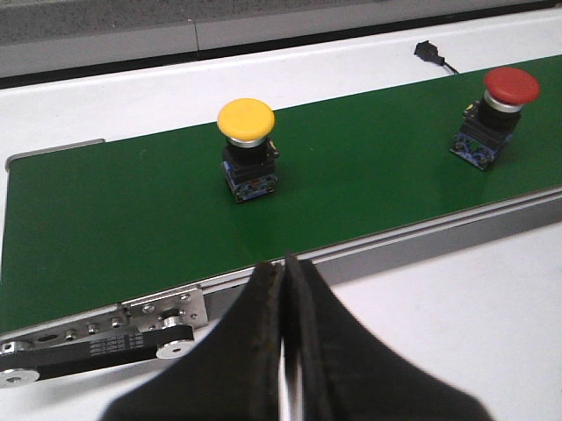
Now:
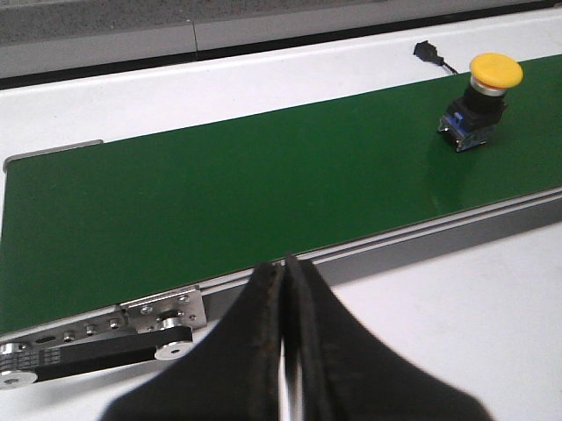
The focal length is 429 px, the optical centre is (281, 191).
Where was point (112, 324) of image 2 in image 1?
[114, 322]
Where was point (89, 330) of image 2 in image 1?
[91, 328]
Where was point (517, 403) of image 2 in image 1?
[518, 402]
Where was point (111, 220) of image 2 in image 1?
[113, 219]
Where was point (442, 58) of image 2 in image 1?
[442, 58]
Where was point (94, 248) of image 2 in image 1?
[95, 247]
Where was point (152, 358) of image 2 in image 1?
[153, 357]
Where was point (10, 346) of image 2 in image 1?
[12, 344]
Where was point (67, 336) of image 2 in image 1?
[69, 334]
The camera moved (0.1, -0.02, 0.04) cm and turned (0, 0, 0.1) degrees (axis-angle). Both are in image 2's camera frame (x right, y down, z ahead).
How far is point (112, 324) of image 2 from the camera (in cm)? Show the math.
In image 1: (114, 322)
Lens distortion: small
Corrected for the turn = (114, 322) rotated by (0, 0, -0.1) degrees = (114, 322)
Disparity in x = 114 - 112 = 2 px, too small to triangulate
Depth ≈ 28.1 cm
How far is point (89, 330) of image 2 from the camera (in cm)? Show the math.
In image 1: (91, 328)
Lens distortion: small
Corrected for the turn = (91, 328) rotated by (0, 0, -0.1) degrees = (91, 328)
Disparity in x = 91 - 89 = 2 px, too small to triangulate
Depth ≈ 27.6 cm
